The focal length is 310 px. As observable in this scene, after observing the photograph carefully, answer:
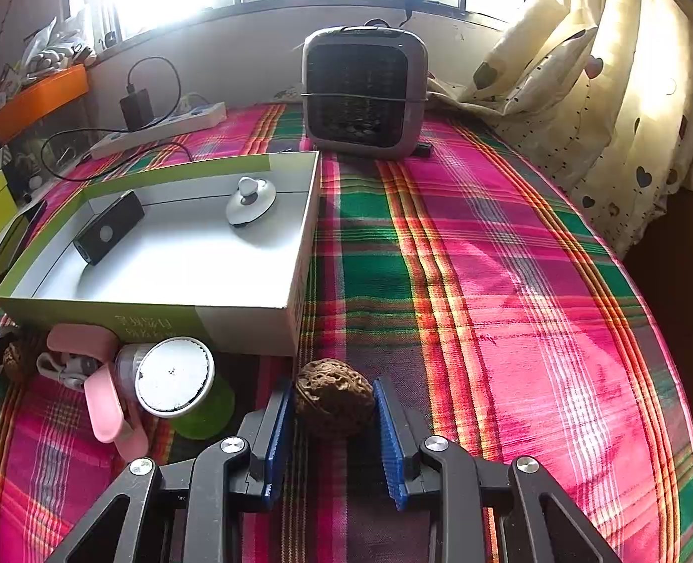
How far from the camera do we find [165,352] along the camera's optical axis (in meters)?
0.100

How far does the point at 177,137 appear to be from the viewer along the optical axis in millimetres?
375

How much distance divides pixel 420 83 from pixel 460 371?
231 mm

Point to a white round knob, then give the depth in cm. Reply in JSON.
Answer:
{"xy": [250, 203], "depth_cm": 19.1}

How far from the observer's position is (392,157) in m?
0.276

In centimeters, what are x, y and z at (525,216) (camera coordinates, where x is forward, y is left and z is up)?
(23.1, -15.5, 5.9)

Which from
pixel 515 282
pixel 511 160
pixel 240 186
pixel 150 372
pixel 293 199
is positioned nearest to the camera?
pixel 150 372

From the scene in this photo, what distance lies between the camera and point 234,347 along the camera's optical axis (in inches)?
5.01

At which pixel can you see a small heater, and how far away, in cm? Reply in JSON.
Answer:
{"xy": [363, 91], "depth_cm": 23.5}

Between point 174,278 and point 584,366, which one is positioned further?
point 174,278

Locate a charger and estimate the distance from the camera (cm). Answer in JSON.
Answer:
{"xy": [135, 109], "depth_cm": 35.6}

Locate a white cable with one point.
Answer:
[76,370]

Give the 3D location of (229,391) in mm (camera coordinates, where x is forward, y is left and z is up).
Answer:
(116, 49, -45)

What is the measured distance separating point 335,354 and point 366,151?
0.210 meters

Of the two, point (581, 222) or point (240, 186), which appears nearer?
point (240, 186)

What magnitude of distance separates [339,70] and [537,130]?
1.821ft

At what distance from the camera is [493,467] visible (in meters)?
0.066

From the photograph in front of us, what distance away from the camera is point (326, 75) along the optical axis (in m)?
0.235

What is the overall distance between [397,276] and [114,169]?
0.415 metres

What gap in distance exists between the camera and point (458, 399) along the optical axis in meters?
0.122

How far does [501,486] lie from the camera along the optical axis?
0.059m

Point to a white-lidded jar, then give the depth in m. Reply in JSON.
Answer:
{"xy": [174, 376], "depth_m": 0.093}

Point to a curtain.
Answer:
[597,99]
